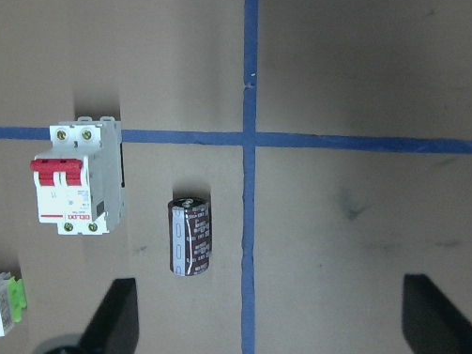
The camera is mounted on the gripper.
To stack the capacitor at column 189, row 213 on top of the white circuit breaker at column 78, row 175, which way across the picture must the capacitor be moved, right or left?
left

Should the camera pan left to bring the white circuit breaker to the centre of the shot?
yes

